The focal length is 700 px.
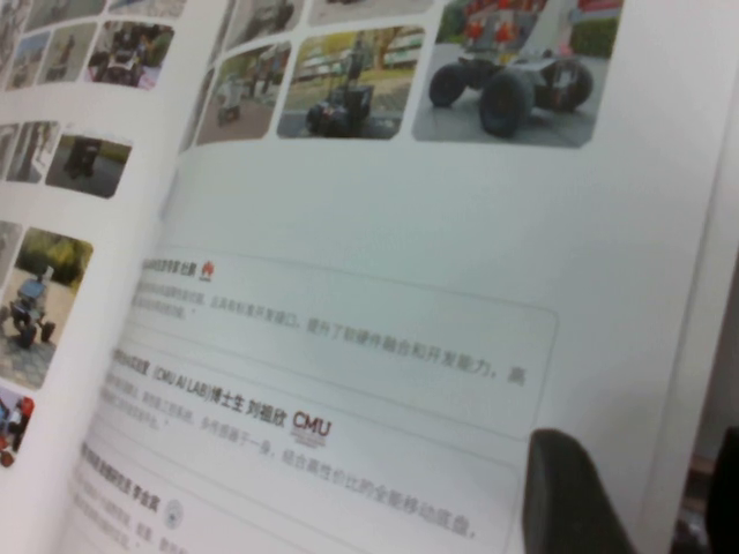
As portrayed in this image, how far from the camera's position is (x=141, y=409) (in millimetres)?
190

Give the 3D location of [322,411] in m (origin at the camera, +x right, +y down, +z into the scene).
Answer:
(-0.010, 0.026, 0.151)

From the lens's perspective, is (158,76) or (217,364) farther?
(158,76)

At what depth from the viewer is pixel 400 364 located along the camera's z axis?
0.144m

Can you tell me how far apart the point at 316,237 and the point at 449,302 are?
4.0cm

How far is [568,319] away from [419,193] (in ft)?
0.142

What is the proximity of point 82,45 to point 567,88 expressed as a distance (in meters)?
0.229

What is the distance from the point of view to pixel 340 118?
171 mm

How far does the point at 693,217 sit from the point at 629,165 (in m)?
0.015

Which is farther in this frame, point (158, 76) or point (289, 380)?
point (158, 76)

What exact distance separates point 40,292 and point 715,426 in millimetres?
233

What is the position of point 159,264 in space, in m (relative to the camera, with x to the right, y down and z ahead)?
(-0.062, -0.008, 0.209)

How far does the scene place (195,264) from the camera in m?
0.192

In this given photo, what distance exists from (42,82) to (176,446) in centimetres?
20.4

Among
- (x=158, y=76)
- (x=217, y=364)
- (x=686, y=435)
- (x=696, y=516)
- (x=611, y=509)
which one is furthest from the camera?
(x=158, y=76)

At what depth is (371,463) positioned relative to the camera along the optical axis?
14.2 cm

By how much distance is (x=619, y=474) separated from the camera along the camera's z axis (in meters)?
0.118

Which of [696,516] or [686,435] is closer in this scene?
[686,435]

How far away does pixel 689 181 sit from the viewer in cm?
12.4

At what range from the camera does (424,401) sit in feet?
0.456

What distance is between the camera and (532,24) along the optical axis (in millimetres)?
147

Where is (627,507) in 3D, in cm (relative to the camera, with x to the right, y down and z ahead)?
(4.3, 3.6, 11.7)

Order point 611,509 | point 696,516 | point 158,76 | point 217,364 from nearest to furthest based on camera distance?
point 611,509 → point 696,516 → point 217,364 → point 158,76
